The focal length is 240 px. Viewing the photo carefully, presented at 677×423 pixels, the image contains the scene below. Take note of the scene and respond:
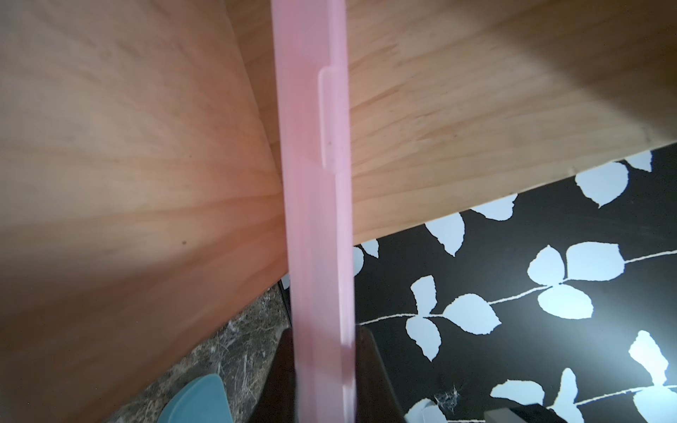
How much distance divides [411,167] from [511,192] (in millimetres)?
50

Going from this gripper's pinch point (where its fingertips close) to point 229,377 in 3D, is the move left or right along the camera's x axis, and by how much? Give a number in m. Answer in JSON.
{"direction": "left", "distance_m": 0.035}

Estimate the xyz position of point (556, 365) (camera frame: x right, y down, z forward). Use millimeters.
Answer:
(437, 291, 461)

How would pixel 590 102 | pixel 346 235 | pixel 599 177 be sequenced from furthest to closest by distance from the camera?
pixel 599 177
pixel 590 102
pixel 346 235

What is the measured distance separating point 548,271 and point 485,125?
51.2 centimetres

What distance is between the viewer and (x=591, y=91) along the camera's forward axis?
0.357 feet

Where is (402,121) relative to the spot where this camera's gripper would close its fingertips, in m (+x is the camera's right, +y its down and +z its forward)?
(0.038, -0.093, 0.034)

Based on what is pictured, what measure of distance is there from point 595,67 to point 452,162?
0.070m

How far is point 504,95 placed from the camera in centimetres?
11.7

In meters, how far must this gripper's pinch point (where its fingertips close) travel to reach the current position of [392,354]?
0.536

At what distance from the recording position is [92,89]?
0.186 ft

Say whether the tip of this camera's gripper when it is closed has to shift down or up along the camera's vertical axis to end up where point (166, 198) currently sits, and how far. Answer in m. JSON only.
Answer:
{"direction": "up", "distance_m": 0.052}

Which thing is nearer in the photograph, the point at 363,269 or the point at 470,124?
the point at 470,124

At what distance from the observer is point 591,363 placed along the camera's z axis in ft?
1.466

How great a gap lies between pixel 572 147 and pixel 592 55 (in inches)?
1.53

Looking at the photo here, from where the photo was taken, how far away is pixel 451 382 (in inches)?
3.10

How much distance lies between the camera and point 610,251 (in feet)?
1.437

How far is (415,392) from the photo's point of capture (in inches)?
20.79

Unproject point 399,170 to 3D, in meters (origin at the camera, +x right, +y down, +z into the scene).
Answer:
(0.037, -0.018, 0.130)

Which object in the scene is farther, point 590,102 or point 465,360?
point 465,360

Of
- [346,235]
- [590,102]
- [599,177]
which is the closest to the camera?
[346,235]

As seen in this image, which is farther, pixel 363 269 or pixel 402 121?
pixel 363 269

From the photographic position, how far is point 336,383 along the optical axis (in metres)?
0.070

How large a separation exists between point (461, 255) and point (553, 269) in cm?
16.2

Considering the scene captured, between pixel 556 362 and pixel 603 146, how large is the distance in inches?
22.24

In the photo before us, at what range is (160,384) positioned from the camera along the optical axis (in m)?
0.241

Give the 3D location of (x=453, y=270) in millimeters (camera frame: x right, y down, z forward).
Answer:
(259, 131, 506)
